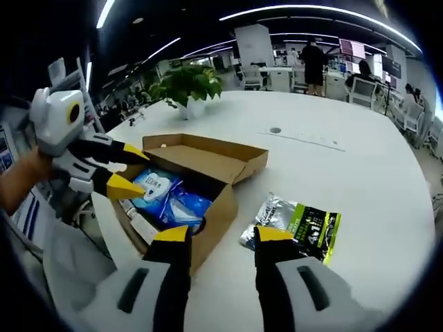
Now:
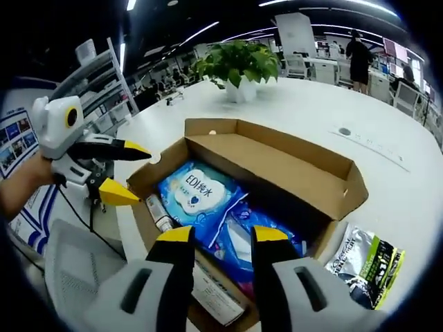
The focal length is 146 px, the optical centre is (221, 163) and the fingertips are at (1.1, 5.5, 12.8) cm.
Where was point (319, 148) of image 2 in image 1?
[239, 146]
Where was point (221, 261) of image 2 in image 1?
[165, 223]
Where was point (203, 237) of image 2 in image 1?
[156, 213]
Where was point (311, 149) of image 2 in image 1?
[234, 147]
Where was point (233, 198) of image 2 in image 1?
[173, 185]
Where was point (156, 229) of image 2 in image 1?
[126, 217]
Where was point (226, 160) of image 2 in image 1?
[172, 163]
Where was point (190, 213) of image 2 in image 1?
[148, 201]
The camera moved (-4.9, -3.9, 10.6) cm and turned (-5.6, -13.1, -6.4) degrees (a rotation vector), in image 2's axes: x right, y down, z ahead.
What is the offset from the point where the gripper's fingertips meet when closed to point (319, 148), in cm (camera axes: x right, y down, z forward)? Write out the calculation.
In image 1: (239, 146)
Lens distortion: too large to triangulate
Estimated depth ≈ 22.7 cm
Right of the camera ≈ 18.2 cm
Down from the camera ≈ -2.8 cm
Offset = (right, down, depth) - fingertips = (18.2, -2.8, 22.7) - (1.1, 5.5, 12.8) = (17.1, -8.3, 9.9) cm
Between the fingers? no
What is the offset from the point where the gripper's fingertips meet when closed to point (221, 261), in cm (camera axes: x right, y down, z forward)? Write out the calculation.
In image 1: (165, 223)
Lens distortion: too large to triangulate
Estimated depth ≈ 14.1 cm
Right of the camera ≈ -0.1 cm
Down from the camera ≈ 11.3 cm
Offset = (right, down, depth) - fingertips = (-0.1, 11.3, 14.1) - (1.1, 5.5, 12.8) = (-1.2, 5.8, 1.3) cm
Between the fingers? no
